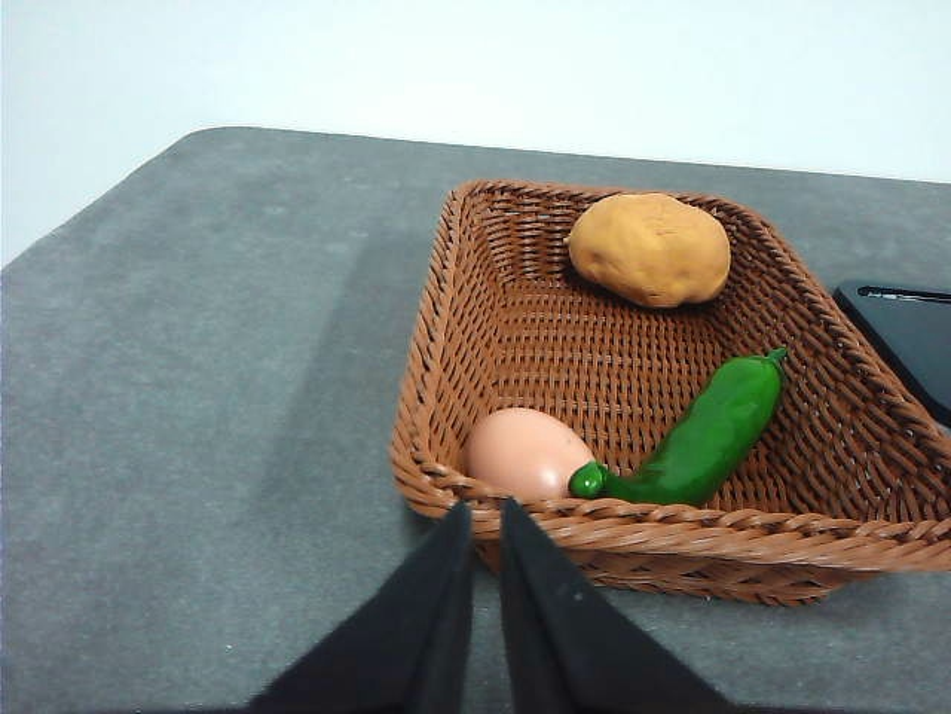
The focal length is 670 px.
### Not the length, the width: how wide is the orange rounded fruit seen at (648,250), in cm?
6.4 centimeters.

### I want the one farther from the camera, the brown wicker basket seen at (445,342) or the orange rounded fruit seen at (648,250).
The orange rounded fruit.

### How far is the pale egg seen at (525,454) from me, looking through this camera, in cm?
24.4 centimeters.

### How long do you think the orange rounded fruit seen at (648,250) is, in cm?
9.3 centimeters.

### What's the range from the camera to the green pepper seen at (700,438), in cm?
27.3 centimeters.

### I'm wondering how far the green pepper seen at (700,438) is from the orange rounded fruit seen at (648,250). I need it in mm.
137 millimeters.

